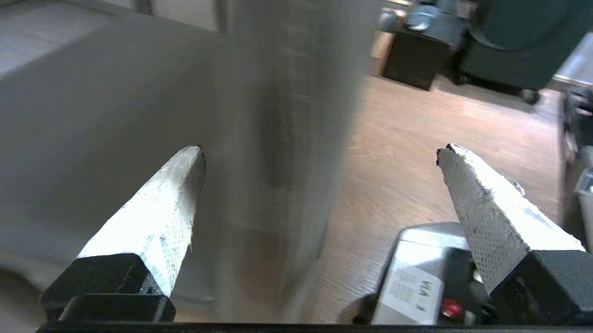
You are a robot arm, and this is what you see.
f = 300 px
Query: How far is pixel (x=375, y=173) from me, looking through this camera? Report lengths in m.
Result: 1.112
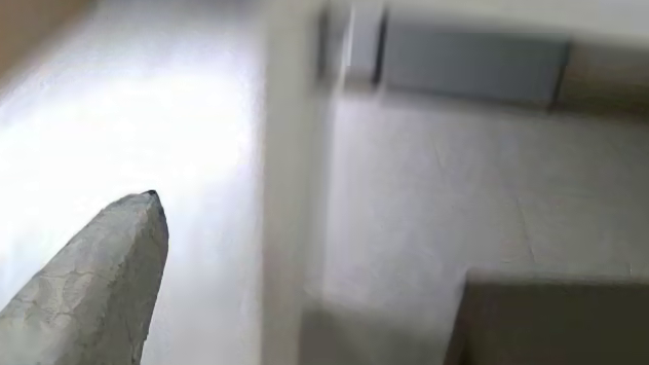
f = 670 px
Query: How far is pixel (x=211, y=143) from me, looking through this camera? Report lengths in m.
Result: 1.926
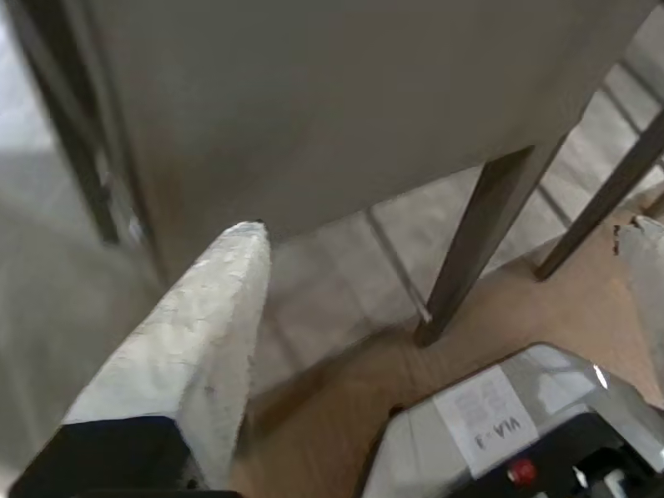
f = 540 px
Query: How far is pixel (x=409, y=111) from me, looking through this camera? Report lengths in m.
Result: 0.305
